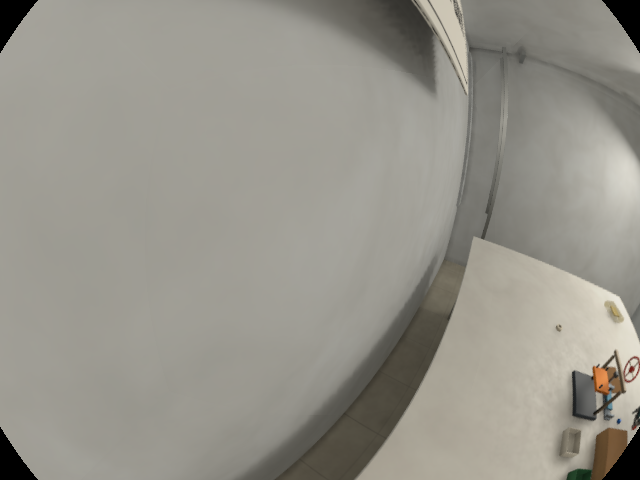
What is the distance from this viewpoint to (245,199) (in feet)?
0.680

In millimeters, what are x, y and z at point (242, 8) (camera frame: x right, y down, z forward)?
(-72, -214, 117)

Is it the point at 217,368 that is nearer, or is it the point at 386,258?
the point at 217,368

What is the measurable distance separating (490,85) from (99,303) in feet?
9.283

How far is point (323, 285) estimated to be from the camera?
373mm

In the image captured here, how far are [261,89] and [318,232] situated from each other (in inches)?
7.93

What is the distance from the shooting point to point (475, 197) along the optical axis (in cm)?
202.7

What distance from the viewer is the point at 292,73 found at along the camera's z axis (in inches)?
7.55

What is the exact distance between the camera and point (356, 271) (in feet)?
1.510

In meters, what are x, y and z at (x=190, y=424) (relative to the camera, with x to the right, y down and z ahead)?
(-0.194, 0.277, 0.213)

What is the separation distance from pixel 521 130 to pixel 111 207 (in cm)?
274.3

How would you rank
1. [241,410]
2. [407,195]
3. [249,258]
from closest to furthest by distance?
[249,258] → [241,410] → [407,195]

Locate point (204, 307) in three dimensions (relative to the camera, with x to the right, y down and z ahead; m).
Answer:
(-0.120, 0.070, 0.203)

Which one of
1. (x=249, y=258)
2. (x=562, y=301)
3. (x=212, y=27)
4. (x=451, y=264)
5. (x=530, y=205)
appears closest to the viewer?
(x=212, y=27)

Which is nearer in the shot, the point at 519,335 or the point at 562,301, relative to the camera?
the point at 519,335

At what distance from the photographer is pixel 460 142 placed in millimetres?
1341

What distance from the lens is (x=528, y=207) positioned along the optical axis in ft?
5.308

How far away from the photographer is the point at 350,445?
87.5cm

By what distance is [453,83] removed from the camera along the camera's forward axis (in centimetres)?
82.1

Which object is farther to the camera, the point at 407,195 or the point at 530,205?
the point at 530,205

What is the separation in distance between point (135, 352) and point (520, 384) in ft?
3.321

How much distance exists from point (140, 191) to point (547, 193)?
283.3 centimetres

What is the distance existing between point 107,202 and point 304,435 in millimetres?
987
